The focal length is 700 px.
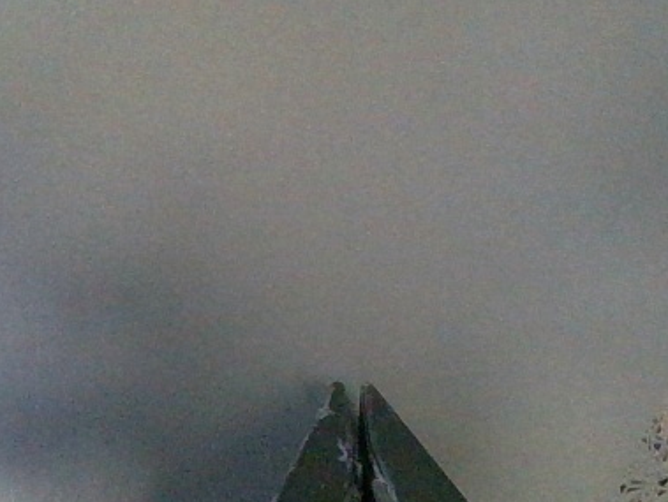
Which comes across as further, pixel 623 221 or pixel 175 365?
pixel 623 221

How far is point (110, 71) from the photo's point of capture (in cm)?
9.7

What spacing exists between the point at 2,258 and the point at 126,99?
0.028 m

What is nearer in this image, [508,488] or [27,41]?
[27,41]

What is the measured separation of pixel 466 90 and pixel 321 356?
0.164 ft

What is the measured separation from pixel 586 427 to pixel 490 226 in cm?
4.2

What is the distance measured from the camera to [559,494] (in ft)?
0.424

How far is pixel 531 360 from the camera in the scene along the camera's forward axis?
122mm

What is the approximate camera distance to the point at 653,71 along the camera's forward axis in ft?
0.435

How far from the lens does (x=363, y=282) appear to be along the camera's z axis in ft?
0.360

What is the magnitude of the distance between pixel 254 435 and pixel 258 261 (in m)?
0.025

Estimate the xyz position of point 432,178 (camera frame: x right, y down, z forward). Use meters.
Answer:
(0.016, -0.012, 0.115)

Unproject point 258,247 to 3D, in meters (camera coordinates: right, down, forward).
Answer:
(-0.011, -0.001, 0.104)

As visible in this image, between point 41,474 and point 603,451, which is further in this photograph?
point 603,451

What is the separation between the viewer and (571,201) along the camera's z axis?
12.5 centimetres

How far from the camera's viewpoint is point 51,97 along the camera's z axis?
94mm

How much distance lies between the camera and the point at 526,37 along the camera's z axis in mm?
122

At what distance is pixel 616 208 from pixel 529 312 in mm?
26

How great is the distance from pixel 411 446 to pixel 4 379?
5.3 centimetres

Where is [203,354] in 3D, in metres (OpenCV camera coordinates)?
(-0.019, 0.015, 0.100)

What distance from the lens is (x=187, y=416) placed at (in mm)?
98
